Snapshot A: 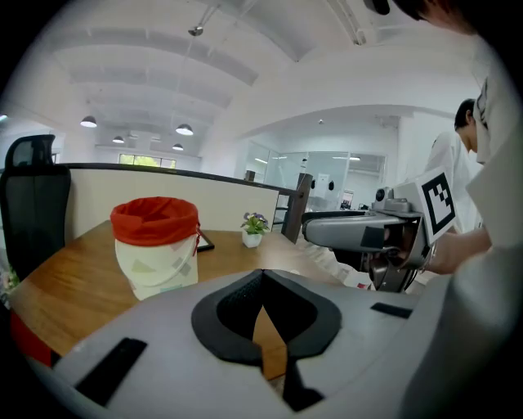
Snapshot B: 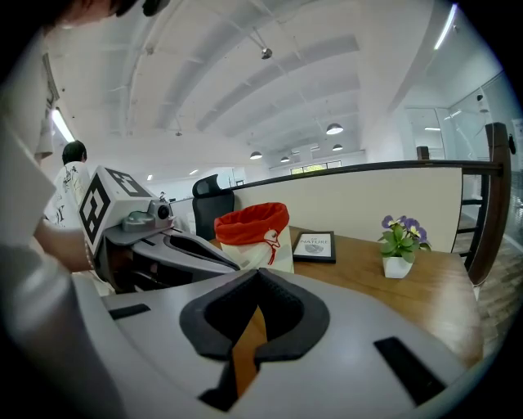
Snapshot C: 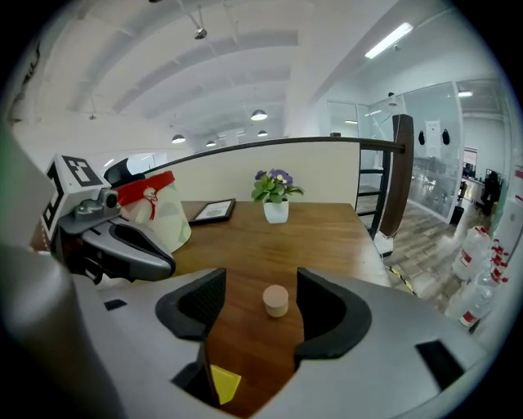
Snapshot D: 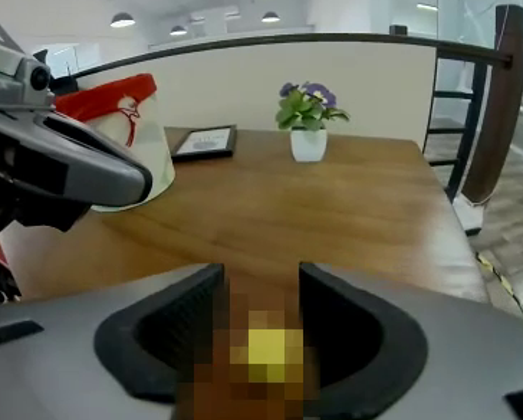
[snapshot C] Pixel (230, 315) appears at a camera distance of 13.5 cm.
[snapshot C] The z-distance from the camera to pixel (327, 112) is 257.2 cm.
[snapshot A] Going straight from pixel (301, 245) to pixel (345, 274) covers 103.5 cm.
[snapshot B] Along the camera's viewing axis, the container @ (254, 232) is 22.2 cm out.
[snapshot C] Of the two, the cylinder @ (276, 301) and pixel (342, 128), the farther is pixel (342, 128).
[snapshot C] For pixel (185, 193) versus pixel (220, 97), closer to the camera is pixel (185, 193).
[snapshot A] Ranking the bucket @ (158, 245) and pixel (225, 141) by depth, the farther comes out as pixel (225, 141).
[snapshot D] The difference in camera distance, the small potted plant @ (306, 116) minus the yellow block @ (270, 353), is 16.8 cm.
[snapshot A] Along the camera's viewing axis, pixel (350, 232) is 10.2 cm out.
